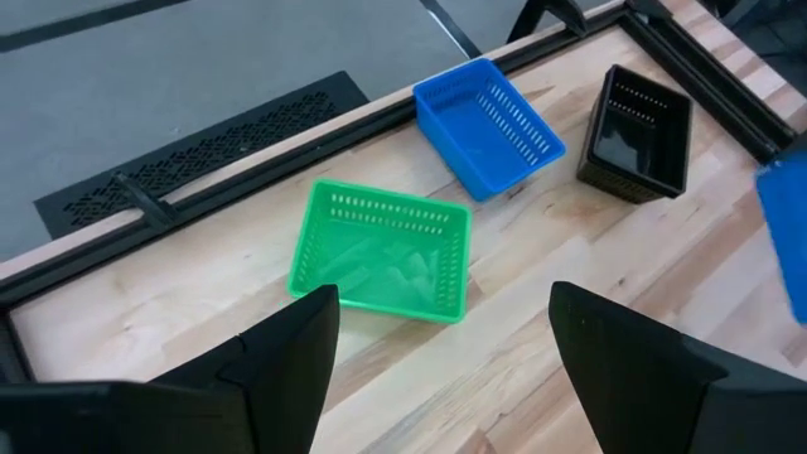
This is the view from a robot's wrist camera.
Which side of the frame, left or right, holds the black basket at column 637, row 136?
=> right
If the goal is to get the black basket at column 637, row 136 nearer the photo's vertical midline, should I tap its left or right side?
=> right
